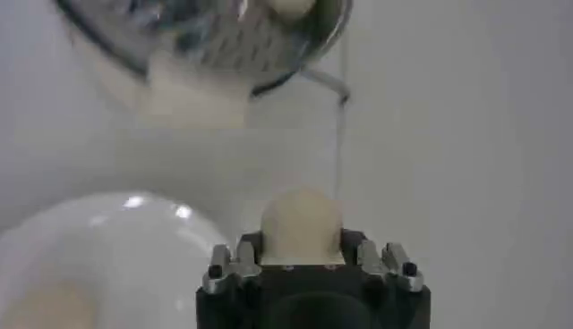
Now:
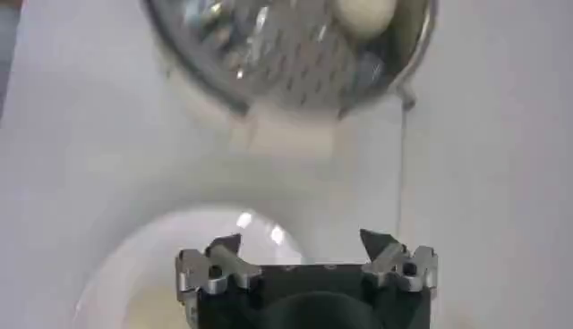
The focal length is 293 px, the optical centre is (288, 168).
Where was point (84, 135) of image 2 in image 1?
out of view
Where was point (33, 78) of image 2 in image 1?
out of view
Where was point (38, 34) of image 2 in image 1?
out of view
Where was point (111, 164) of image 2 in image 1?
out of view
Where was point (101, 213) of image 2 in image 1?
out of view
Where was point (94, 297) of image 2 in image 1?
out of view
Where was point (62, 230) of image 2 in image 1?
out of view
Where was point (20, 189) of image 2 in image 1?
out of view
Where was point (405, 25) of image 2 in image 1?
out of view
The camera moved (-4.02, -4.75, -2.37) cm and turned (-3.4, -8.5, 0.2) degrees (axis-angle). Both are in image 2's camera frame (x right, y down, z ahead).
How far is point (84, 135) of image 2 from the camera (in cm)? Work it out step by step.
In image 1: out of view, so can't triangulate
Estimated depth ~ 36.8 cm
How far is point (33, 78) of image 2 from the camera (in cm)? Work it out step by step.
In image 1: out of view, so can't triangulate
Estimated depth ~ 35.2 cm
